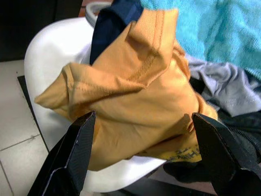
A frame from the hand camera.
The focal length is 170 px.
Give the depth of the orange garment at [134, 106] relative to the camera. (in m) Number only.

0.114

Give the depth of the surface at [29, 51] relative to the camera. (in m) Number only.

0.359

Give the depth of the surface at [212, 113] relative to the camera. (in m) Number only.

0.131

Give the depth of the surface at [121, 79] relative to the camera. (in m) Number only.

0.108

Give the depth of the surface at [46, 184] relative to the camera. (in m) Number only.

0.061

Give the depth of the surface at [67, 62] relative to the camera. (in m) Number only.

0.385

